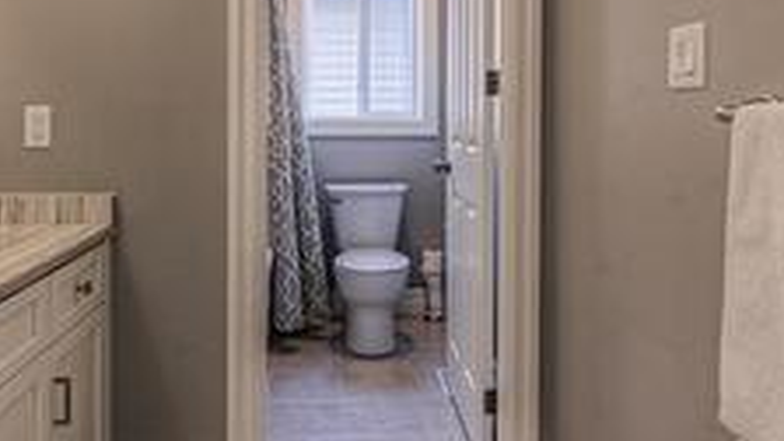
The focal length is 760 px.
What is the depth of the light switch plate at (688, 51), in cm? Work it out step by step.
Edges: (686, 23), (686, 89)
Real size ≈ 11.8 cm
Size in pixels = 89 − 23 = 66 px
Depth = focal length × real size / size in pixels = 760 × 11.8 / 66 = 135.9 cm
